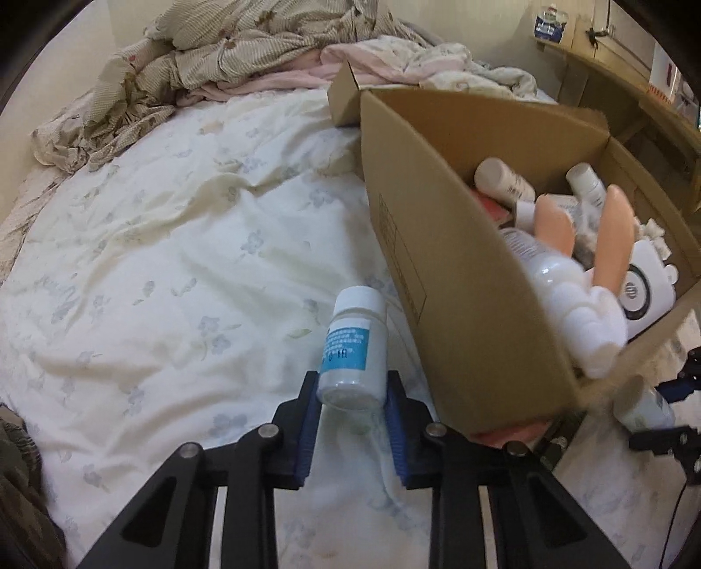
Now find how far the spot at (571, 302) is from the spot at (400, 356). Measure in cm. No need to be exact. ~9 centimeters.
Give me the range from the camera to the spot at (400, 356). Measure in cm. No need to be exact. ~14 centimeters.
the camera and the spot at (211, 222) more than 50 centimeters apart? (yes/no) No.
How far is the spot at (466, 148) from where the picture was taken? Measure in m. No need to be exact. ~0.17 meters.
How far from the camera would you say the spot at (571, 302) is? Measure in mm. ~76 millimeters.
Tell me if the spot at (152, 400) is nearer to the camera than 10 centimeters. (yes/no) No.
